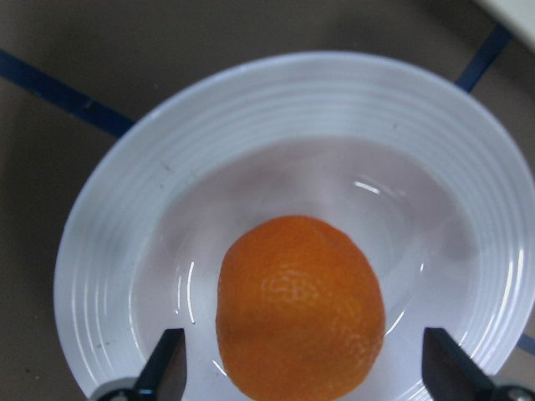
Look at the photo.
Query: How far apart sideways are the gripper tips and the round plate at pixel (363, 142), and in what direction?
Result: Right: 3.2 centimeters.
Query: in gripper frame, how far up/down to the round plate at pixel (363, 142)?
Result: Up: 8.3 centimeters.
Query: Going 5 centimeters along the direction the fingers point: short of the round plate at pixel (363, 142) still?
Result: No.
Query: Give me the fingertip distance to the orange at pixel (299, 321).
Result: 0.9 centimeters.
